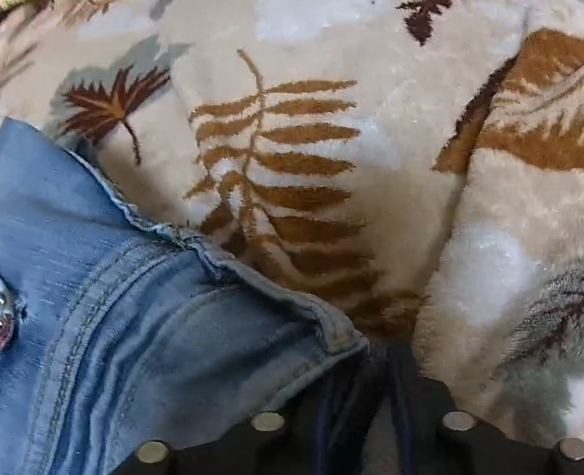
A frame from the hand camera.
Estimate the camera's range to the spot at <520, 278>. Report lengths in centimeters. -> Somewhere near 10.4 centimeters.
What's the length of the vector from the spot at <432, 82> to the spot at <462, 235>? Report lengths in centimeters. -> Somewhere around 9.6 centimeters.
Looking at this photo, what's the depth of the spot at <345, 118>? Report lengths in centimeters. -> Estimated at 18.1 centimeters.
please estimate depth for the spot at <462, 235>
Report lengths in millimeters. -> It's 124 millimeters away.
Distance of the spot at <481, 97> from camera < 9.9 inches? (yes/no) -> Yes
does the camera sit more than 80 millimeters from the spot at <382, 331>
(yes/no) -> Yes
